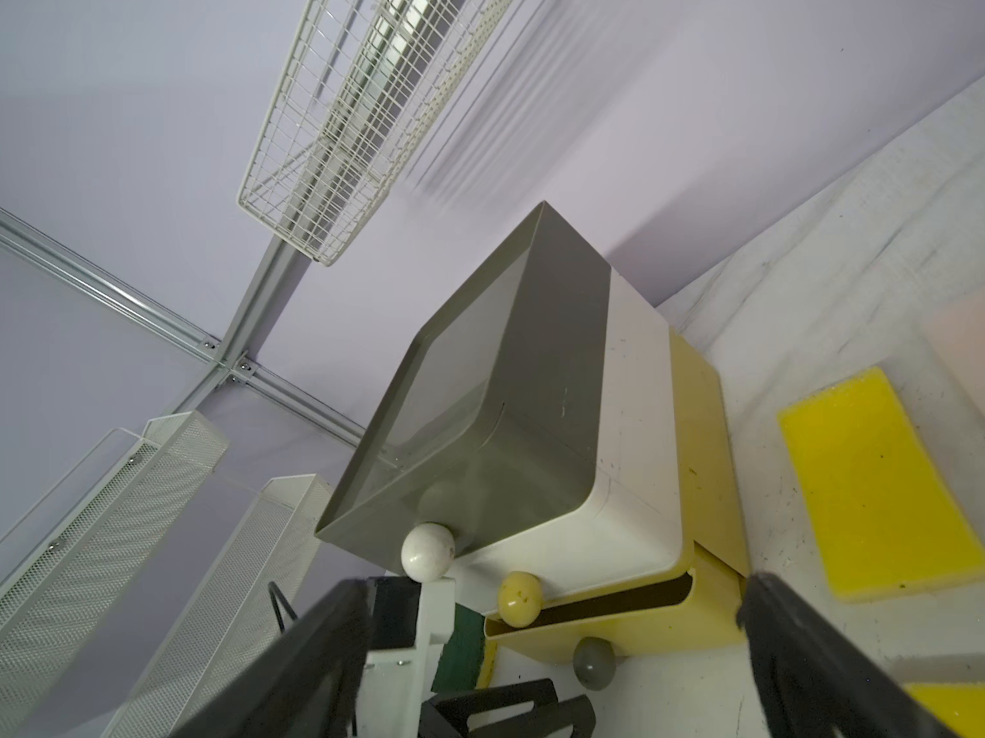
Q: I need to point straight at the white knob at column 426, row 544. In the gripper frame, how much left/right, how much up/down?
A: 0.067 metres to the left; 0.099 metres down
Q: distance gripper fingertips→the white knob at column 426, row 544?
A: Approximately 0.155 metres
